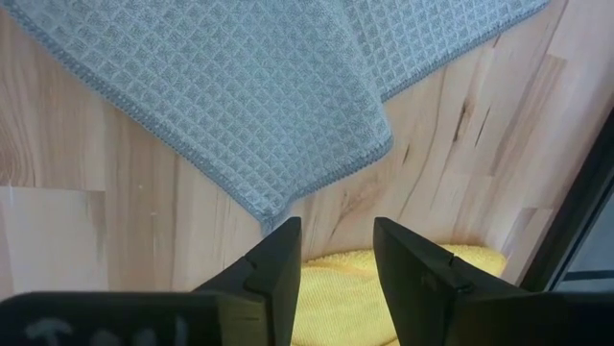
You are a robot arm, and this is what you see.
[request] If the gripper picked up the light grey towel at pixel x=256, y=81, would it bring it closer to the camera or farther from the camera to place it at the yellow towel at pixel x=342, y=317?
A) farther
B) closer
[reply] A
[request] In what sideways direction, relative to this photo, does the light grey towel at pixel x=256, y=81 have to be moved to line up with the gripper?
A) left
B) right
[reply] B
[request] right or left: gripper position relative to the yellow towel at pixel x=342, y=317 in the photo?
A) right
B) left
[reply] B
[request] Where is the light grey towel at pixel x=256, y=81 vertically in the frame compared to the yellow towel at pixel x=342, y=317, up or down?
A) up
B) down
[reply] A
